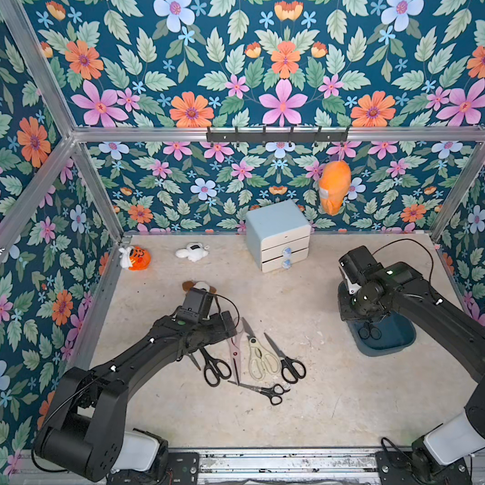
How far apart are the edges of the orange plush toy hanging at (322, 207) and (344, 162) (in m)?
0.148
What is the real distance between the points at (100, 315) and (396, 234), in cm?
106.9
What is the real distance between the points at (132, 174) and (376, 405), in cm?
98.2
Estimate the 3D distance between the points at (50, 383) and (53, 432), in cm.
54.8
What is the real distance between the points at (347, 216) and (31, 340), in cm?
103.7
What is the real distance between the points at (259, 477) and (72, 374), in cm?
50.8
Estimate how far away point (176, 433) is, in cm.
81.2
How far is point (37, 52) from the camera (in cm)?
78.8
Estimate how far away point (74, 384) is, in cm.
44.6
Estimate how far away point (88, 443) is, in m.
0.426
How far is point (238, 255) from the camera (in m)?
1.172
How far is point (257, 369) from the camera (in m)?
0.903
